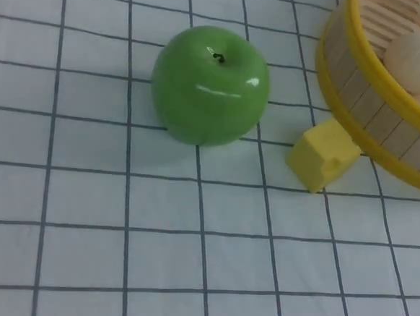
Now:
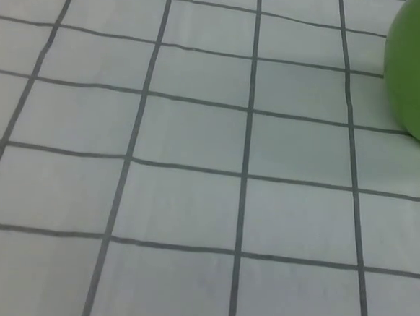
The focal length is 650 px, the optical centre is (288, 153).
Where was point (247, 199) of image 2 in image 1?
[50, 185]
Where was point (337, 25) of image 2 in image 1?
[125, 36]
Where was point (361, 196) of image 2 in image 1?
[132, 178]
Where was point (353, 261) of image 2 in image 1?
[122, 224]
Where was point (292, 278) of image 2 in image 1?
[80, 238]
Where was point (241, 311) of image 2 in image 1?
[45, 261]
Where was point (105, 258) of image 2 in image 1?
out of view
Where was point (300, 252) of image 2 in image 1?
[86, 220]
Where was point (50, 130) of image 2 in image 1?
out of view
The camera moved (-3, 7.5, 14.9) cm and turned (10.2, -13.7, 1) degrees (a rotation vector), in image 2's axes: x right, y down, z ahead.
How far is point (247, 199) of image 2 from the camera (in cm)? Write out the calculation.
Same point in image 1: (50, 185)
Lens distortion: small
With the camera's turn undone = (50, 185) rotated by (-10.2, 13.7, -1) degrees = (213, 301)
Disparity in y = 301 − 199 = 102 px
Pixels from centre = 301 − 153 = 148 px
Depth = (focal length × move down − pixels from centre × move ahead) ÷ disparity = (650 × 7.5 − 148 × 14.9) ÷ 102 = (4875 − 2205.2) ÷ 102 = 2669.8 ÷ 102 = 26.2 cm
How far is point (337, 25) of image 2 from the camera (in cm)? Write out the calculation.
Same point in image 1: (125, 36)
Lens distortion: small
With the camera's turn undone = (125, 36) rotated by (-10.2, 13.7, -1) degrees = (284, 157)
Disparity in y = 157 − 25 = 132 px
Pixels from centre = 157 − 153 = 4 px
Depth = (focal length × move down − pixels from centre × move ahead) ÷ disparity = (650 × 7.5 − 4 × 14.9) ÷ 132 = (4875 − 59.6) ÷ 132 = 4815.4 ÷ 132 = 36.5 cm
